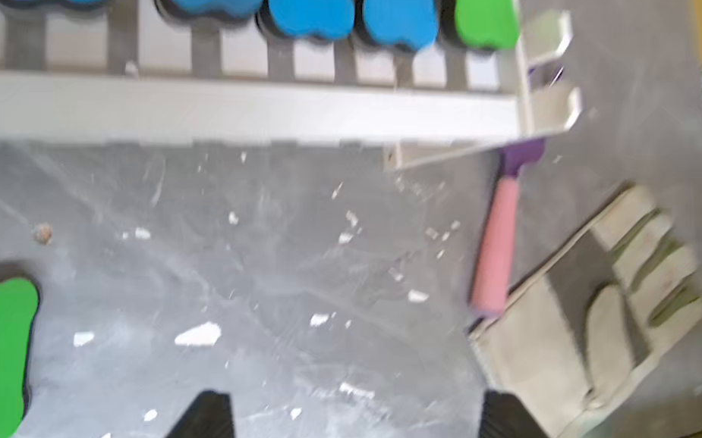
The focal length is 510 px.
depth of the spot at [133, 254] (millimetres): 306
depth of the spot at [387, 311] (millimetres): 380
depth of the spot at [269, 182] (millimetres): 344
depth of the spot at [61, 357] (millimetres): 290
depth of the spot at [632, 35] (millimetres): 519
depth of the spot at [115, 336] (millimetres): 301
